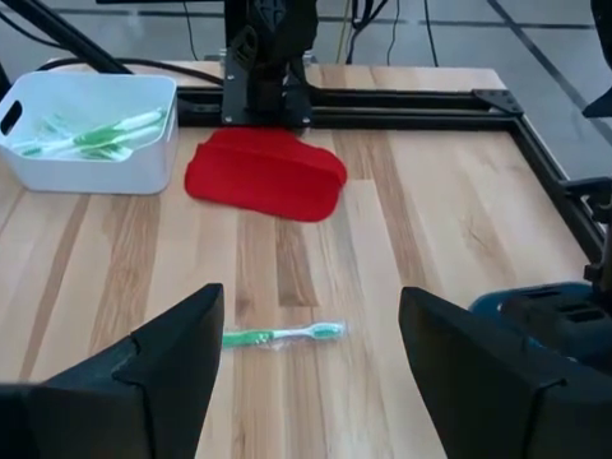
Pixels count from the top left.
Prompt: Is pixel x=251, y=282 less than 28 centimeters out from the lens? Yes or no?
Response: No

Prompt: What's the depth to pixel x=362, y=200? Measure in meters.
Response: ~0.517 meters

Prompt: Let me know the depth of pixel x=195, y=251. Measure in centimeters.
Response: ~44.3 centimeters

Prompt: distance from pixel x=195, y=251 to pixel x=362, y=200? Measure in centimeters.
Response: ~21.2 centimeters

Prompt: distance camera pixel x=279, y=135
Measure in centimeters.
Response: ~56.8 centimeters

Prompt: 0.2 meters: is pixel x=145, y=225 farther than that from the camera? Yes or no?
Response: Yes

